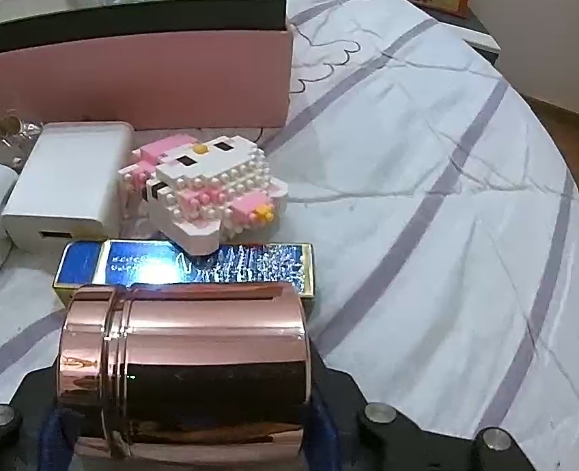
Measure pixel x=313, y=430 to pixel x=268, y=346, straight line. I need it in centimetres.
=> 2.3
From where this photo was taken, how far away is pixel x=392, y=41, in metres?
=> 0.242
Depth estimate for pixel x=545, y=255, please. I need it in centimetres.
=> 15.4
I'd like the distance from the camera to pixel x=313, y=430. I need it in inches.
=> 3.4
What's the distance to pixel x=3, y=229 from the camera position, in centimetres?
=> 12.0
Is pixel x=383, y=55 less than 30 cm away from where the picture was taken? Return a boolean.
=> True
